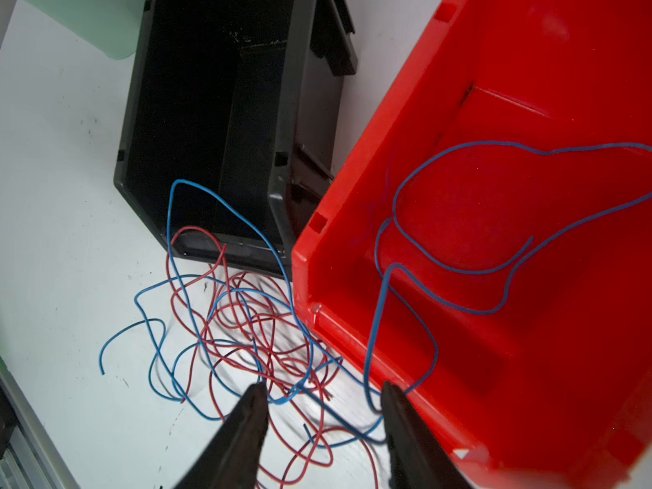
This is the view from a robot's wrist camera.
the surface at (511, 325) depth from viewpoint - 15.4 centimeters
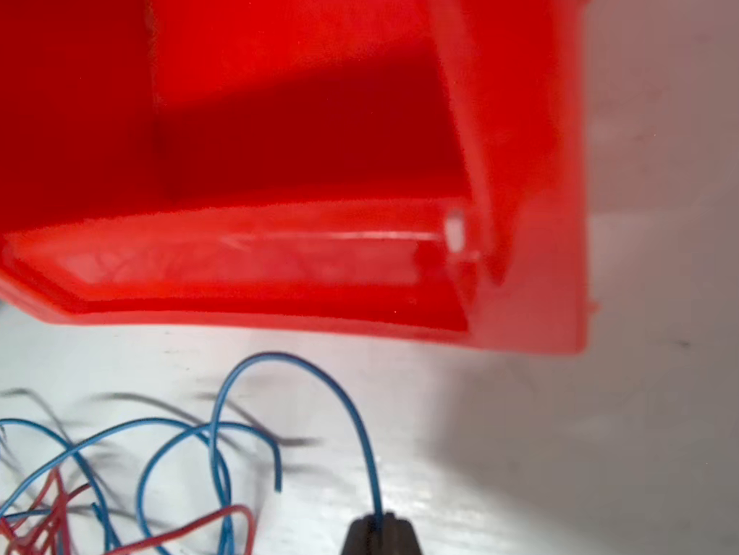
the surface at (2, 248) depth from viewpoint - 9.7 centimeters
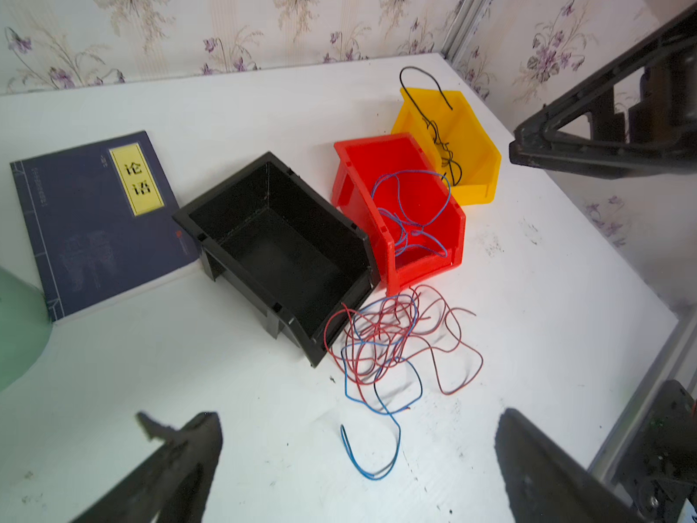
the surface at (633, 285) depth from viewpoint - 50.5 centimeters
